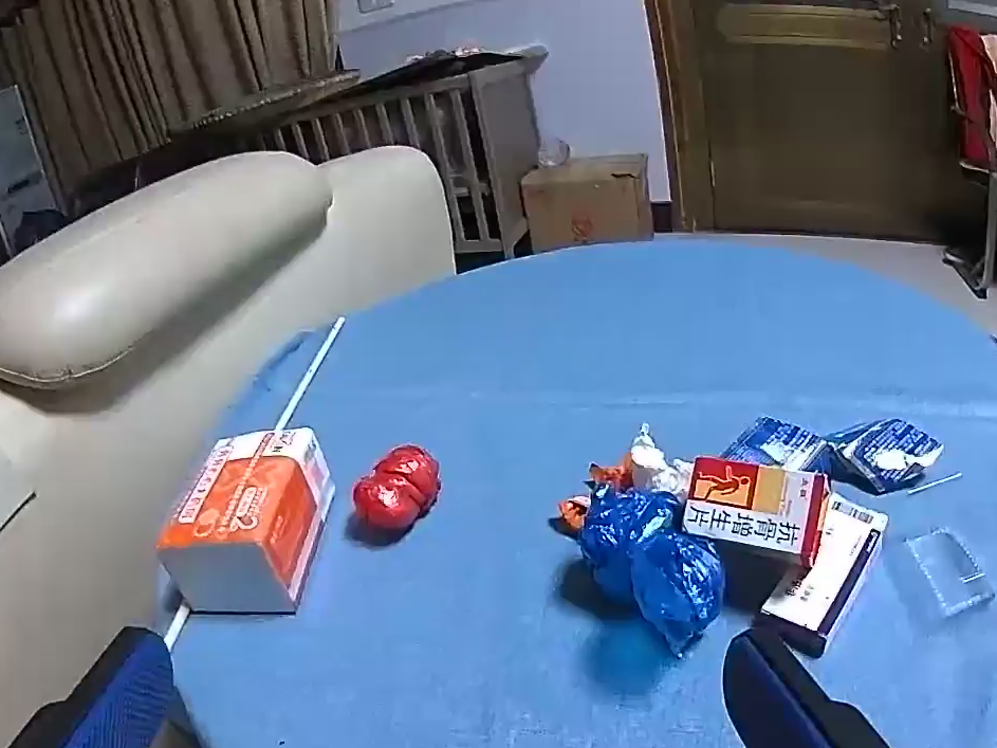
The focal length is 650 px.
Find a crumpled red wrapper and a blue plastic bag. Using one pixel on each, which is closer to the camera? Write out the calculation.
Crumpled red wrapper: pixel (397, 491), depth: about 46.7 cm
Blue plastic bag: pixel (651, 563), depth: about 32.2 cm
Compare the depths: 32.2 < 46.7
Closer to the camera: blue plastic bag
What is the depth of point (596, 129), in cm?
248.0
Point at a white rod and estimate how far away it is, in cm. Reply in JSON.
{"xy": [301, 388], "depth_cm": 70.3}
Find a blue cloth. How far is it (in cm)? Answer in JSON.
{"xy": [445, 727], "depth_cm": 33.4}
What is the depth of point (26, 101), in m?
3.23
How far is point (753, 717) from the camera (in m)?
0.09
